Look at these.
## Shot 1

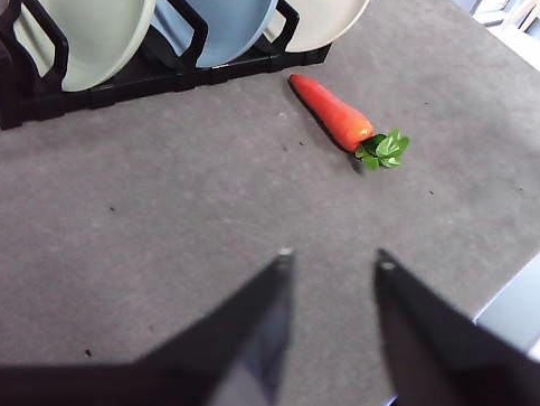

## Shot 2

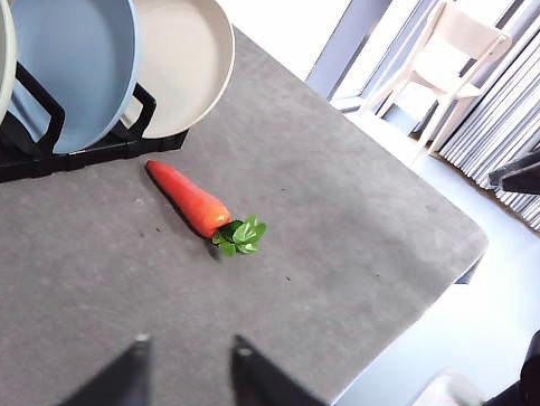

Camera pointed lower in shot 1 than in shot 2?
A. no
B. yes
B
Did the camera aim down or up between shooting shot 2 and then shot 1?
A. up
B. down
B
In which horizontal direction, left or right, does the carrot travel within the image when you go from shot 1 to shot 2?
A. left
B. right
A
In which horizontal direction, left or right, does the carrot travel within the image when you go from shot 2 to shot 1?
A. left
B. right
B
